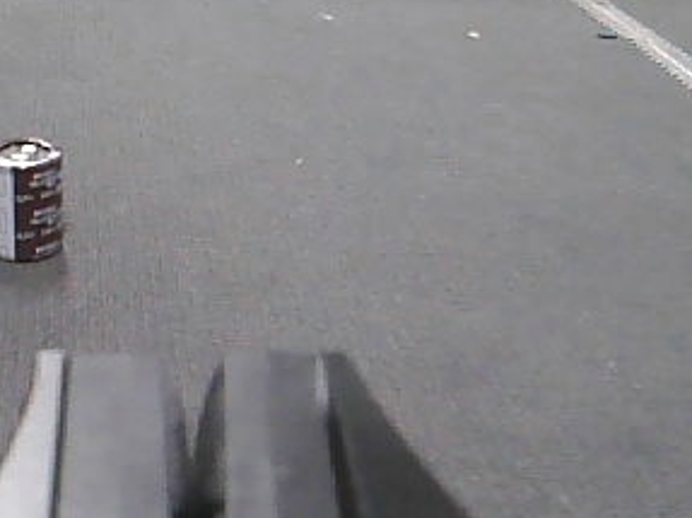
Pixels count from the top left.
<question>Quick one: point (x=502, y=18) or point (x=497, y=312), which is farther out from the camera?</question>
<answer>That's point (x=502, y=18).</answer>
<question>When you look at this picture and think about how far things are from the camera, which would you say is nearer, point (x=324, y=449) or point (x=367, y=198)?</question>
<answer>I'd say point (x=324, y=449).</answer>
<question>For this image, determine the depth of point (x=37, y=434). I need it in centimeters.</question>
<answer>Somewhere near 9.7 cm.</answer>
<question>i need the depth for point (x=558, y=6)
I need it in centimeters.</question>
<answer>I'd say 84.7 cm.</answer>
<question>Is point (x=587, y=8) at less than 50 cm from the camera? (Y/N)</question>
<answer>N</answer>
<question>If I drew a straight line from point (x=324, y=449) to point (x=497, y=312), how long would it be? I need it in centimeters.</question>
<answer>My estimate is 37.6 cm.</answer>
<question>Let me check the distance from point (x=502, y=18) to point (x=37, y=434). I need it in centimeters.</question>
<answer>Approximately 74.9 cm.</answer>
